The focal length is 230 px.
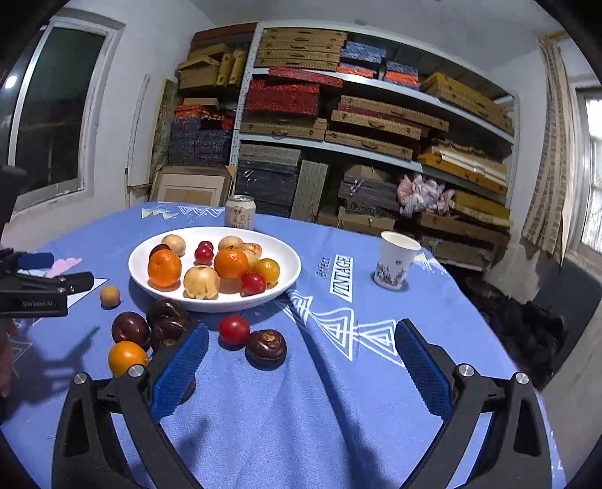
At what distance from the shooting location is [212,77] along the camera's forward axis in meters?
1.18

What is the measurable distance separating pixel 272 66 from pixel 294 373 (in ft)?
4.77

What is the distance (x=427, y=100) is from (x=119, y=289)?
1605mm

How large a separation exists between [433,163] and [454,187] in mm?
255

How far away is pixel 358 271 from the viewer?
42.4 cm

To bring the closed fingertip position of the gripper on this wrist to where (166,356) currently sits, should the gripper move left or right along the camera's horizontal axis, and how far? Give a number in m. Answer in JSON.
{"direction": "left", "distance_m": 0.055}

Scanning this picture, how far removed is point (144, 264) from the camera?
0.28 metres

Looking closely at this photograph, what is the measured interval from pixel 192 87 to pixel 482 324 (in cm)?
199.2

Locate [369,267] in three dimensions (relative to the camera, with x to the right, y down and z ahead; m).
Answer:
(0.134, 0.021, 0.451)

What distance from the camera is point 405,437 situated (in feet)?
0.43

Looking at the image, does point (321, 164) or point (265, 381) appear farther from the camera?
point (321, 164)

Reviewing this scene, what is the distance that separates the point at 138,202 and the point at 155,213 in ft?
3.77

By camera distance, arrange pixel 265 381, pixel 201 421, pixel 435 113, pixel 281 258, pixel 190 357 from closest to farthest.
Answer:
pixel 190 357
pixel 201 421
pixel 265 381
pixel 281 258
pixel 435 113

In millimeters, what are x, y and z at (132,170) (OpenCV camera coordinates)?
(-1155, -586, 1182)

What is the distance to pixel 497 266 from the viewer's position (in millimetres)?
1221

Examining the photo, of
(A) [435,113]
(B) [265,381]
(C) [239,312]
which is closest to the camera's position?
(B) [265,381]

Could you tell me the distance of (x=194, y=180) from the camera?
132.6cm

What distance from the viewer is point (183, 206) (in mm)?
629

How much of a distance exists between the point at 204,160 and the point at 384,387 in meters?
1.66

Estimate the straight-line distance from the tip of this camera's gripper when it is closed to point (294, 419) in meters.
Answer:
0.09

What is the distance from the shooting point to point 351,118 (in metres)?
1.14

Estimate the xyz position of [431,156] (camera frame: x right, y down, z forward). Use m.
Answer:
(0.751, -0.584, 1.103)

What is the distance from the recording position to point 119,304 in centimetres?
22.0

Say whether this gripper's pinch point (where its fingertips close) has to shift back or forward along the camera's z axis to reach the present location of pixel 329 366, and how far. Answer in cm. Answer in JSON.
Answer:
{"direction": "forward", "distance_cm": 6.0}

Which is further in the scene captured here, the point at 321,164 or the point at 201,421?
the point at 321,164

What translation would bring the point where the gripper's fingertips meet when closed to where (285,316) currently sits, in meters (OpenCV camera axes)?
(-0.022, 0.036, 0.146)
